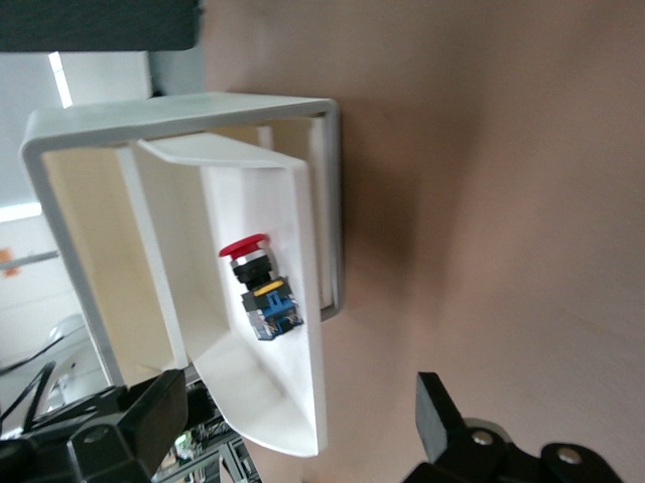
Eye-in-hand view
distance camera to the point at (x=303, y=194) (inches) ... 9.5
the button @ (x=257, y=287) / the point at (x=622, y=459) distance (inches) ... 11.1
